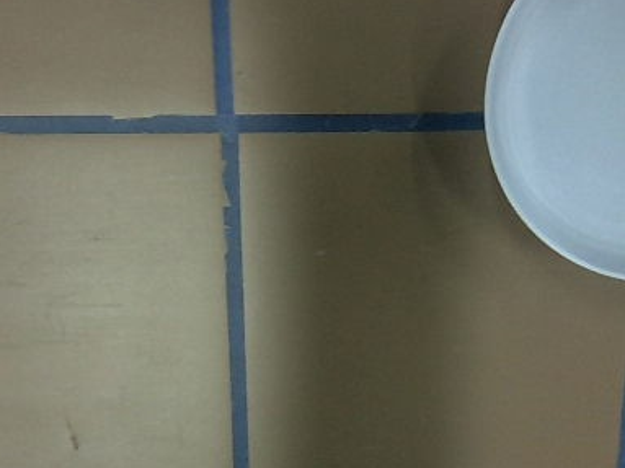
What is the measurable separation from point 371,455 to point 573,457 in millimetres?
127

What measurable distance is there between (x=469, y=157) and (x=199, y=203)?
15.5 cm

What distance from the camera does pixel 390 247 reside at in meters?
0.442

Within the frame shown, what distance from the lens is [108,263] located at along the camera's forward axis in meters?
0.438

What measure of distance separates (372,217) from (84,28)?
190 mm

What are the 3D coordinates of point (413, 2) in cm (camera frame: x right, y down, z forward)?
(5.4, -12.4, 41.3)

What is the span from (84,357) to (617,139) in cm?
33.4

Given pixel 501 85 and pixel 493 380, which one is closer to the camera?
pixel 501 85

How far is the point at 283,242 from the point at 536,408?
0.188 metres

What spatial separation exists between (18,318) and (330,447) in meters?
0.205

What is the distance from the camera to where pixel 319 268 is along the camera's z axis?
17.43 inches

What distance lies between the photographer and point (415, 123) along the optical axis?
0.427 meters

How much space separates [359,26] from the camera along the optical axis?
0.414 m

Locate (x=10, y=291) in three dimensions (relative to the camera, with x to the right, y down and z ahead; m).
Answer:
(-0.178, 0.034, 0.440)

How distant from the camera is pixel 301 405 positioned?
461 mm

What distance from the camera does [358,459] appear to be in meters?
0.470

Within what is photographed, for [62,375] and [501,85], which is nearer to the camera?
[501,85]

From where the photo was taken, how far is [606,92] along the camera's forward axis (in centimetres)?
42.4

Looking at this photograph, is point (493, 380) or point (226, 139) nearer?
point (226, 139)

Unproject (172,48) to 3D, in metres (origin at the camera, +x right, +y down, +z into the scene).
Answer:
(-0.076, -0.101, 0.413)

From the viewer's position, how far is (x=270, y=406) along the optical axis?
0.460m
